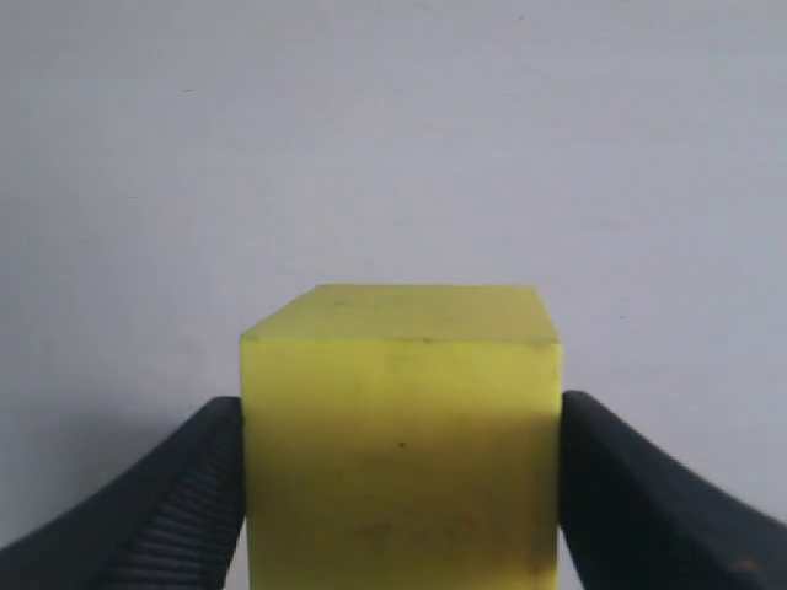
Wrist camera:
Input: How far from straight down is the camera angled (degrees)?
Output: 12
